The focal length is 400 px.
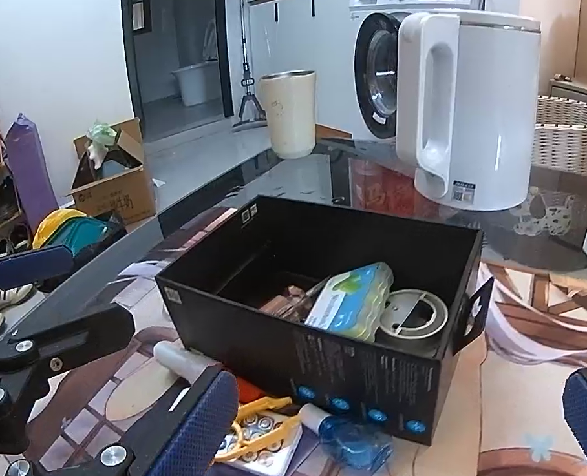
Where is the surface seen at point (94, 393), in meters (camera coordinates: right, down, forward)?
(-0.156, 0.108, 0.254)

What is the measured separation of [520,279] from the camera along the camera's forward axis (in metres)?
0.289

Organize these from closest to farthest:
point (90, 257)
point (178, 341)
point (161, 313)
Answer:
point (178, 341)
point (161, 313)
point (90, 257)

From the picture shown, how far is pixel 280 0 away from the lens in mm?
2001

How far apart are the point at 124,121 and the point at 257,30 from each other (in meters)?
1.161

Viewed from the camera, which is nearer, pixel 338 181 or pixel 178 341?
pixel 178 341

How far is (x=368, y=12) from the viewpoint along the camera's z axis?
1.339 metres

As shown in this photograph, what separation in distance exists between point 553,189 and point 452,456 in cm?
40.3

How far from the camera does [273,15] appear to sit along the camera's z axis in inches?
83.35

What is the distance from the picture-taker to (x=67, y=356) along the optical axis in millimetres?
124

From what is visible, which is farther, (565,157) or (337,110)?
(337,110)

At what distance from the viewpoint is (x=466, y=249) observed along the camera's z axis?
239 millimetres

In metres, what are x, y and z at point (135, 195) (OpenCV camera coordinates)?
(-0.642, -0.172, 1.497)

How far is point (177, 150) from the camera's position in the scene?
2.354 meters

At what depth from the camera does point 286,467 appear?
188 mm

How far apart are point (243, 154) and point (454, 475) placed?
6.782 feet

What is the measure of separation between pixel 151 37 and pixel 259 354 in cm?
473.9
